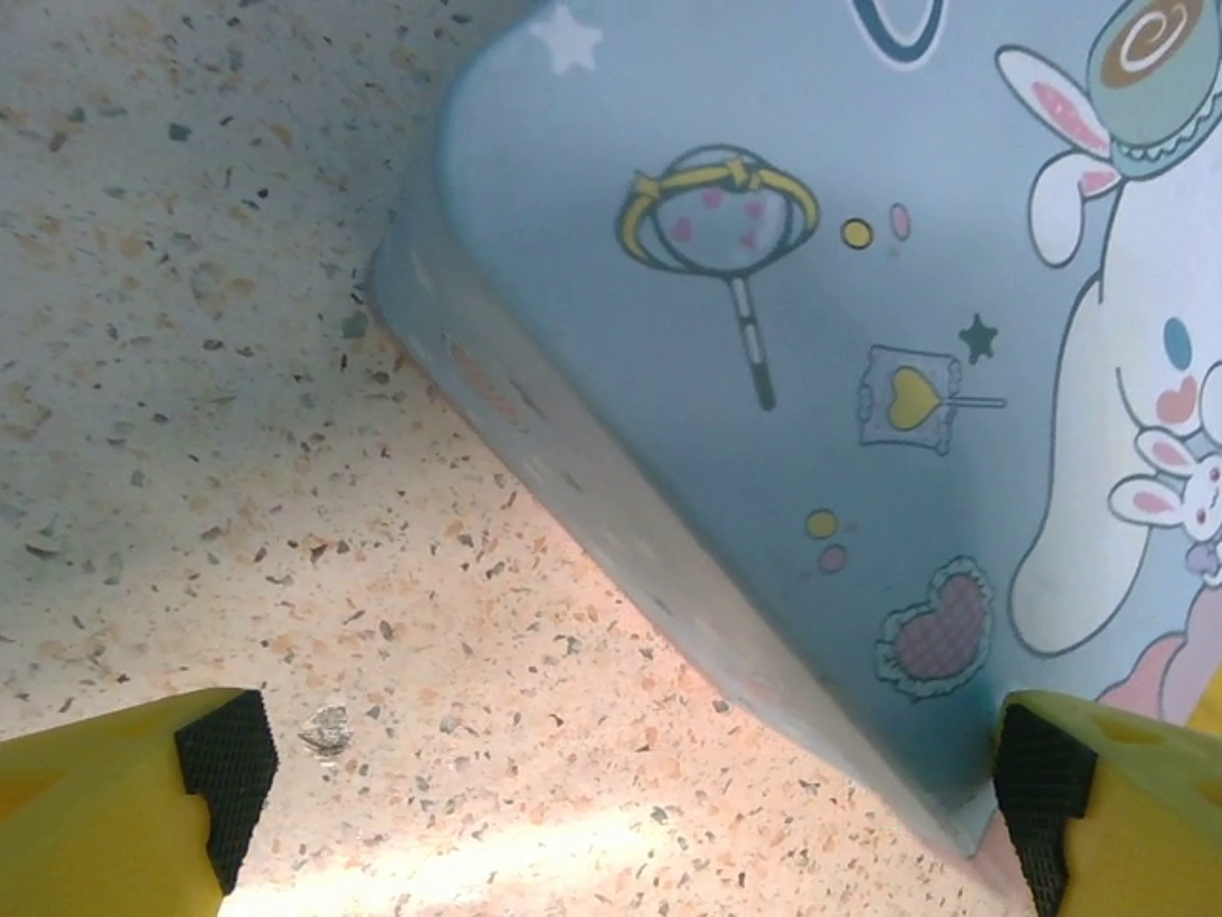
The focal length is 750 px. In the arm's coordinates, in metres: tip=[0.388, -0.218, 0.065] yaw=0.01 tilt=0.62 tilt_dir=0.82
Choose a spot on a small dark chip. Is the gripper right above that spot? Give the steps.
Small dark chip: pixel (327, 726)
Going straight down, the gripper lands at: (497, 626)
Offset right in the image ≈ -0.031 m
Offset up in the image ≈ -0.015 m
Image right, in the arm's axes = (cos(yaw), sin(yaw)) = (cos(0.01), sin(0.01)) = (1.000, 0.010)
Image up, in the arm's axes = (-sin(yaw), cos(yaw)) = (-0.010, 1.000)
Move = offset right * image right + offset up * image up = -0.031 * (1.000, 0.010) + (-0.015) * (-0.010, 1.000) = (-0.031, -0.015) m
Target = tip + move = (0.388, -0.218) + (-0.031, -0.015) = (0.357, -0.233) m
Distance to move = sqrt((-0.031)^2 + (-0.015)^2) = 0.034 m
Lined up (within 0.02 m)? 0.034 >= 0.02, so no
